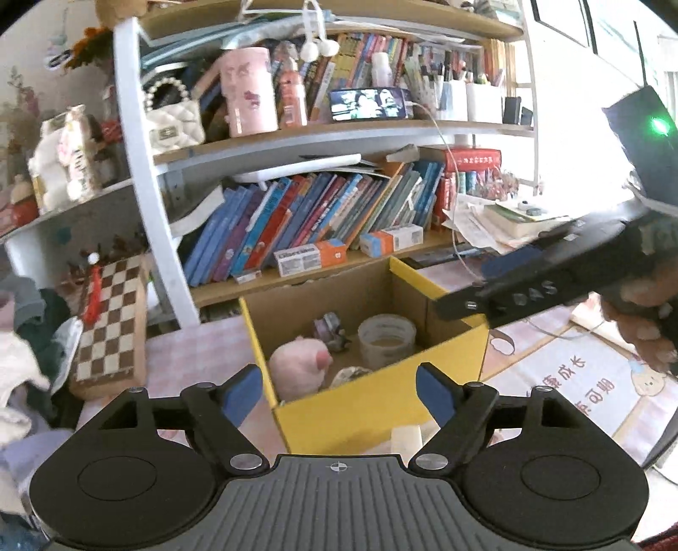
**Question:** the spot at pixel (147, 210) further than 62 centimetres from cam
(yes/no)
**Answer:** no

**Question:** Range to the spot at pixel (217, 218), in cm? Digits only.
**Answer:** 59.5

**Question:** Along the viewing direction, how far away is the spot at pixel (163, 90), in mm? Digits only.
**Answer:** 416

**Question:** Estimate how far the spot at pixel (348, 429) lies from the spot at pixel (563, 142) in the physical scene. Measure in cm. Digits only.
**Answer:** 90.7

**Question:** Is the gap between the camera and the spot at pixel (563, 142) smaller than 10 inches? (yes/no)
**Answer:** no

